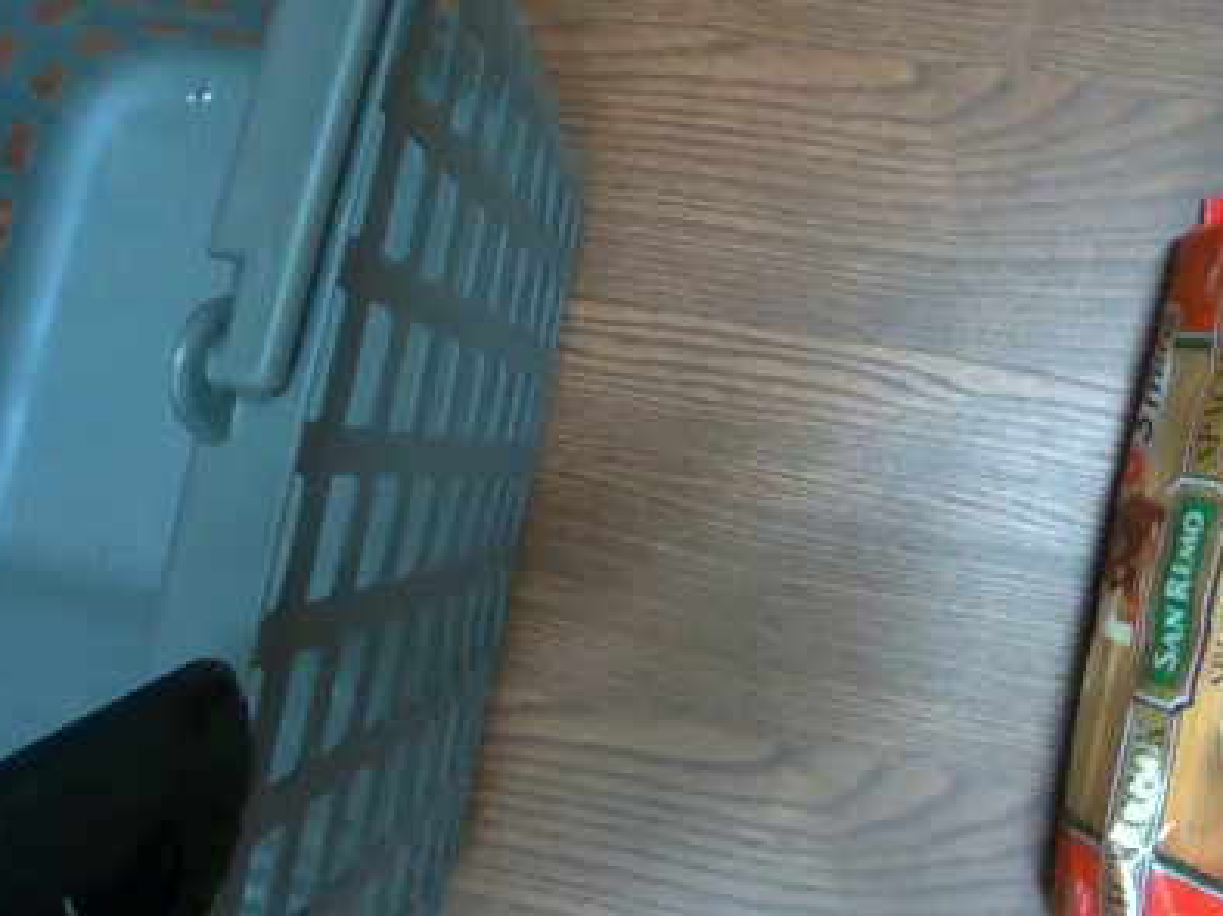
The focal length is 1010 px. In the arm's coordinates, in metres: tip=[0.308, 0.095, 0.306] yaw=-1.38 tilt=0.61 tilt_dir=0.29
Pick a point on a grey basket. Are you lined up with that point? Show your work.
Grey basket: at (175, 203)
Where the gripper would land if it went straight down: (817, 565)
Error right in the picture ≈ -0.284 m
Error up in the picture ≈ 0.155 m
Picture right, in the arm's axes = (cos(yaw), sin(yaw)) = (cos(-1.38), sin(-1.38)) = (0.190, -0.982)
Picture up, in the arm's axes = (-sin(yaw), cos(yaw)) = (0.982, 0.190)
Move = error right × picture right + error up × picture up = -0.284 × (0.190, -0.982) + 0.155 × (0.982, 0.190) = (0.098, 0.308) m
New position = tip + move = (0.308, 0.095) + (0.098, 0.308) = (0.406, 0.403) m
Length of the move = √(0.098² + 0.308²) = 0.323 m
Lined up (within 0.02 m)? 0.323 ≥ 0.02, so no
